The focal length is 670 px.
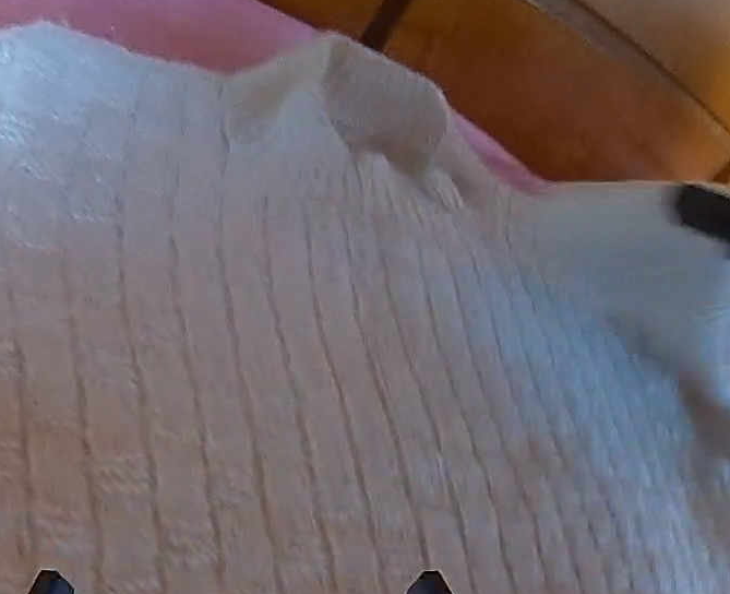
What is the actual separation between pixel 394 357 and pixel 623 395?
0.134 m

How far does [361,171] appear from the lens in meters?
0.300

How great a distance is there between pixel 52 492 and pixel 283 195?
0.507ft

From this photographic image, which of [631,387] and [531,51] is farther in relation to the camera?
[531,51]

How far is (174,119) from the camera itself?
0.257m

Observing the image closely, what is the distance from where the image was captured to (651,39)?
0.508 metres

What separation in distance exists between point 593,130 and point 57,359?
1.719 ft

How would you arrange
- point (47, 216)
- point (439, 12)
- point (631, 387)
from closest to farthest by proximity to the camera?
1. point (47, 216)
2. point (631, 387)
3. point (439, 12)

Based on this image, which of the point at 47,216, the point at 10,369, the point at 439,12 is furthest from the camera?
the point at 439,12

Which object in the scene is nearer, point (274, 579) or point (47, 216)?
point (274, 579)

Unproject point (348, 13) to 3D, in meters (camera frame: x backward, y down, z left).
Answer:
(-0.464, -0.208, 0.005)

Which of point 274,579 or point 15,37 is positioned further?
point 15,37

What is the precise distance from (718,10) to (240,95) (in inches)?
17.55

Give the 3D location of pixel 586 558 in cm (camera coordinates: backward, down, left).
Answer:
(-22.2, 9.0, -8.4)

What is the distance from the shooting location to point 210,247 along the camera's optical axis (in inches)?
8.86

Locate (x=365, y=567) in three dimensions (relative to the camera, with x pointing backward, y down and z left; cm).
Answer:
(-17.3, 7.3, -0.1)

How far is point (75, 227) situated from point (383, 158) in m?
0.160

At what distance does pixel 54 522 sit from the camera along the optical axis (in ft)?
0.443

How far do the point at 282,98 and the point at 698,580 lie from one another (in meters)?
0.279

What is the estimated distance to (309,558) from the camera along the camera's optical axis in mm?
166

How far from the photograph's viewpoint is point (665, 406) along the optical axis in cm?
31.8

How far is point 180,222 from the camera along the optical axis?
225 millimetres

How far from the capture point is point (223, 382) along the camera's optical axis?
19.1 centimetres
